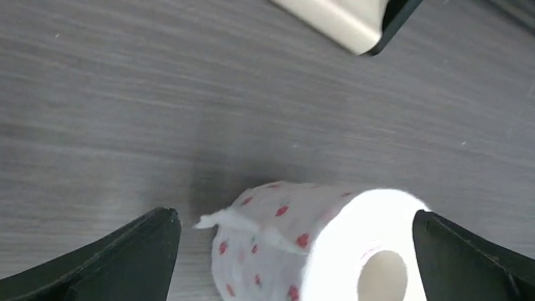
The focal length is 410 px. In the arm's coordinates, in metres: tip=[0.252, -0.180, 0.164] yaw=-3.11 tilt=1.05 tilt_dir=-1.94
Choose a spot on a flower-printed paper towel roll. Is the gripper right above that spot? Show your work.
Flower-printed paper towel roll: at (314, 263)
Where the gripper would land: (171, 207)
Gap right in the image ~ 0.034 m
Gap up in the image ~ -0.023 m
Image right, in the arm's axes = (cos(yaw), sin(yaw)) = (cos(-3.11), sin(-3.11)) = (-1.000, -0.032)
Image up, in the arm's axes = (-sin(yaw), cos(yaw)) = (0.032, -1.000)
Move = gap right * image right + gap up * image up = 0.034 * (-1.000, -0.032) + (-0.023) * (0.032, -1.000) = (-0.035, 0.022) m
Target = tip + move = (0.252, -0.180) + (-0.035, 0.022) = (0.217, -0.158) m
Distance to move = sqrt((-0.035)**2 + 0.022**2) = 0.041 m
Lined up (within 0.02 m)? 0.041 >= 0.02, so no
